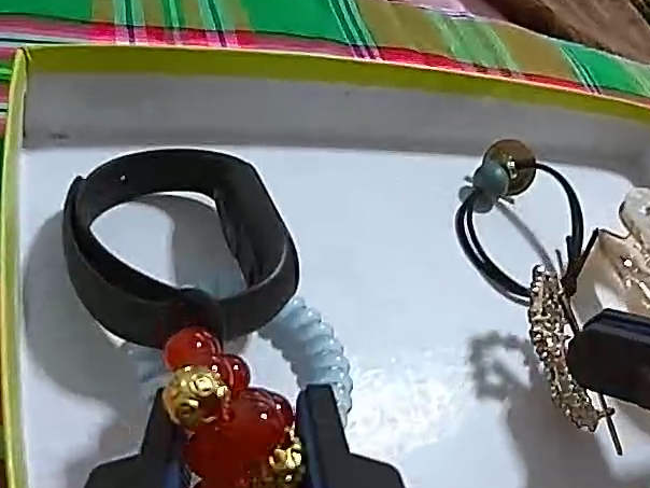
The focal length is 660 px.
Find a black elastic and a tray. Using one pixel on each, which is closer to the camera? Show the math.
Black elastic: at (132, 304), depth ≈ 14.4 cm
Tray: at (366, 153), depth ≈ 22.7 cm
Depths: 14.4 < 22.7
Answer: black elastic
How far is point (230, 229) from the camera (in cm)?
16.8
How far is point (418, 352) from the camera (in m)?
0.179
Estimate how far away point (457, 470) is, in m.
0.158
